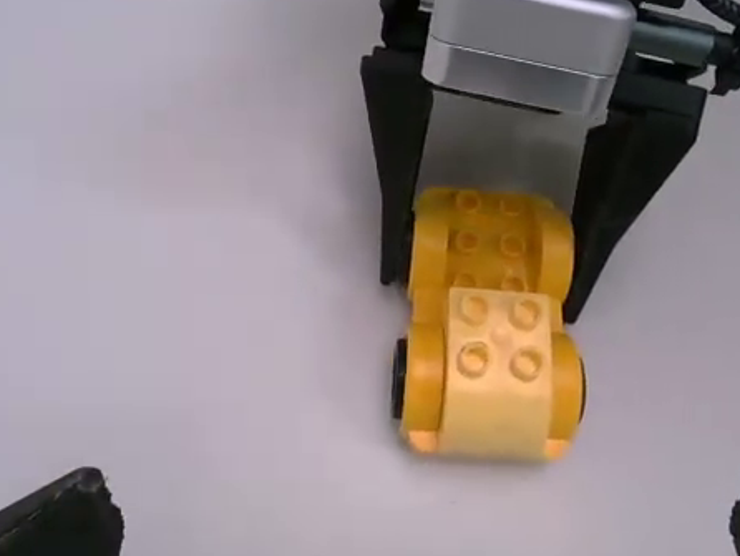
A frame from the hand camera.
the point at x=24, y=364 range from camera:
231 mm
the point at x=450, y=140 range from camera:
271 mm
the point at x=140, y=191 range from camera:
258 mm
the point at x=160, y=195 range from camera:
258 mm
